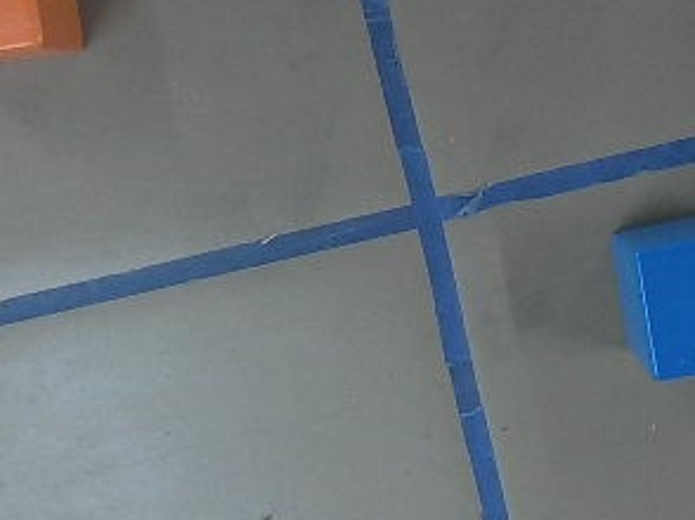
Operator: Estimate the real-world distance between point column 596, row 419 and point column 308, row 235. A rough figure will do.
Robot: Roughly 0.14 meters.
Operator: Calculate the distance from point column 98, row 10 to point column 339, row 62. A rough figure will do.
Robot: Roughly 0.09 meters.
Operator: Estimate how far from the lens point column 386, row 22 is. A rough figure will do.
Robot: Roughly 0.43 meters.
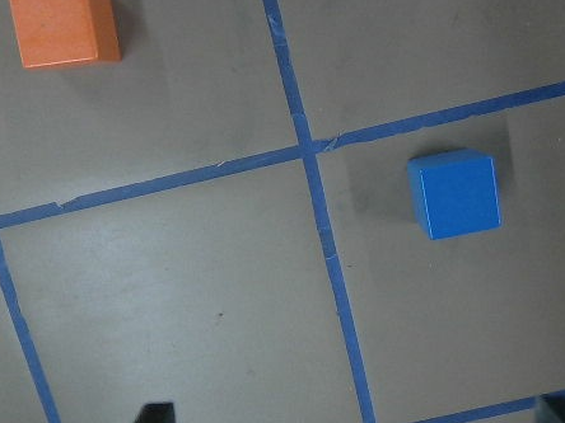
Operator: Estimate the real-world distance between point column 302, row 416 and point column 564, row 168. A rough figure will do.
Robot: Roughly 0.28 meters.
Operator: Calculate the distance from point column 64, row 269 to point column 236, row 266. A rough figure will do.
Robot: Roughly 0.13 meters.
Operator: Estimate how far from the lens point column 550, row 134 is. A rough figure will do.
Robot: Roughly 0.42 meters.
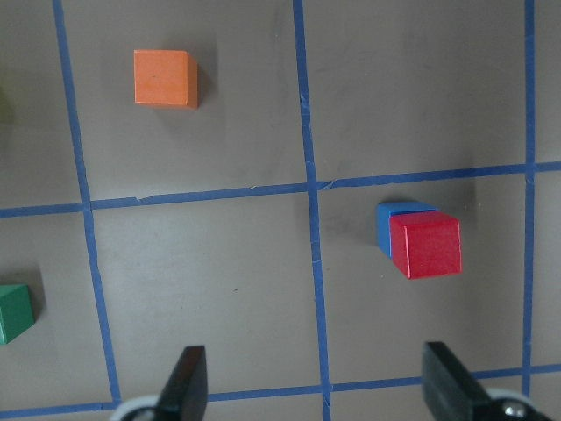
Operator: Estimate the real-world distance between point column 287, row 357 and point column 495, row 89. A rough figure will do.
Robot: Roughly 0.37 meters.
Operator: Calculate the distance from point column 296, row 240 to point column 366, row 357. A rough figure will do.
Robot: Roughly 0.16 meters.
Operator: Estimate how far from the lens point column 287, row 357 is. A rough figure will do.
Robot: Roughly 0.47 meters.
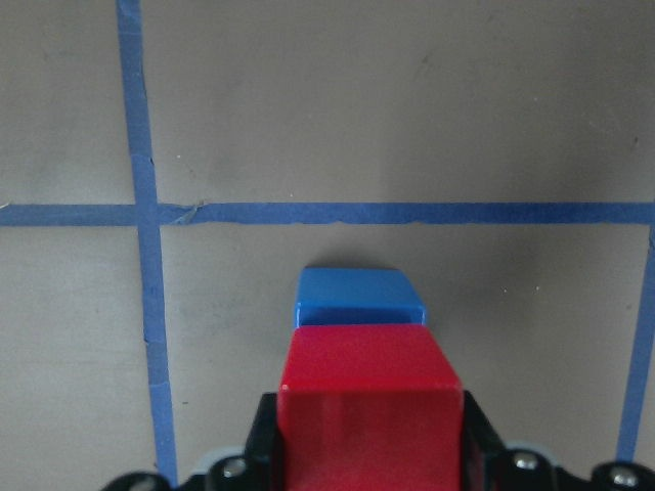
Operator: Estimate the real-world distance between point column 287, row 337 and point column 542, row 54. A rough figure will do.
Robot: Roughly 0.17 meters.
Operator: Calculate the distance from point column 215, row 477 to point column 315, row 381. A rough figure will do.
Robot: Roughly 0.04 meters.
Operator: Estimate how far from the lens point column 287, row 337 is. A rough figure will do.
Robot: Roughly 0.23 meters.
